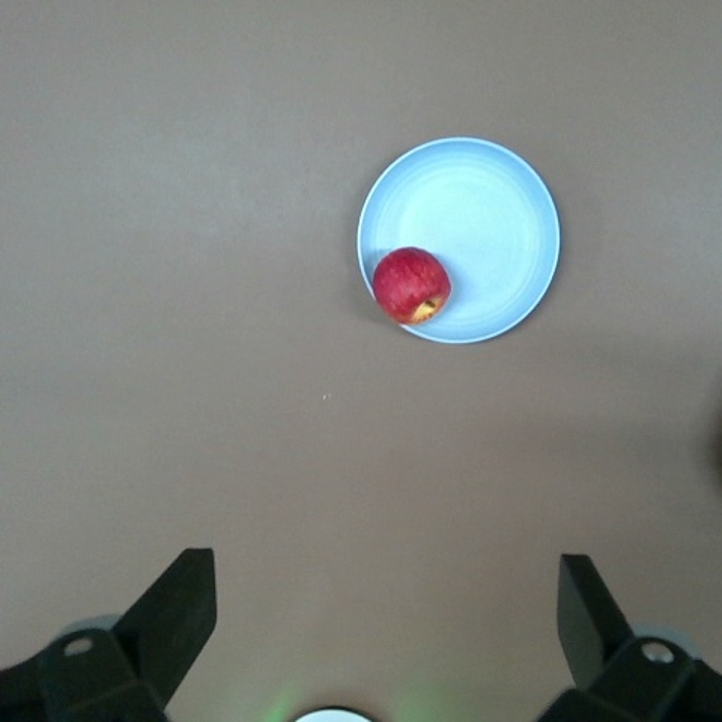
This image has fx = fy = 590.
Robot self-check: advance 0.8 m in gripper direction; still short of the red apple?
No.
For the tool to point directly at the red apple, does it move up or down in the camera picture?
Up.
